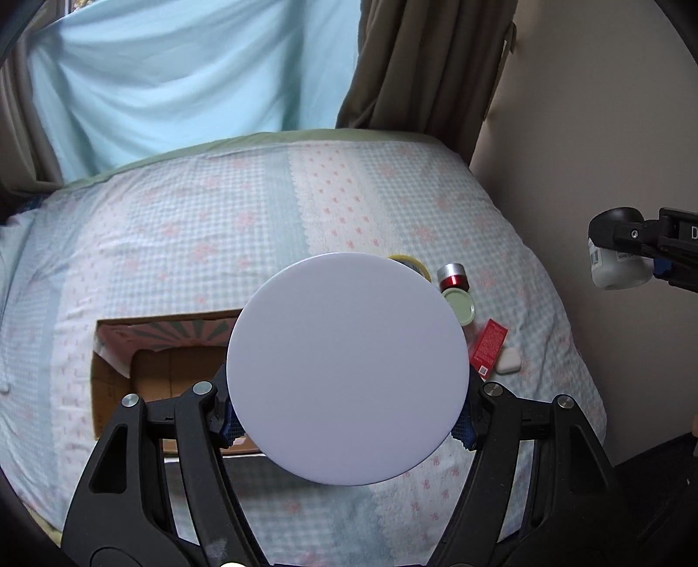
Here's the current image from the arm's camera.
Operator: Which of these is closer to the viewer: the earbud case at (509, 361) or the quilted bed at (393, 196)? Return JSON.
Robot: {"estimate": "earbud case"}
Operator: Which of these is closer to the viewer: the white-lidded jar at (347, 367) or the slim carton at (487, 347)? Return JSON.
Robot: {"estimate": "white-lidded jar"}
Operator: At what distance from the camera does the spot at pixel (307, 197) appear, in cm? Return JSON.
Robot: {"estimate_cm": 56.5}
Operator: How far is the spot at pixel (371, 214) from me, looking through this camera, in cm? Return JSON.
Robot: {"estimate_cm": 55.8}
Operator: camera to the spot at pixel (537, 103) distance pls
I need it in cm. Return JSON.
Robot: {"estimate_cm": 54.5}
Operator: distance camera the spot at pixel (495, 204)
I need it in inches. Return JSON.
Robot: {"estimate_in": 33.3}
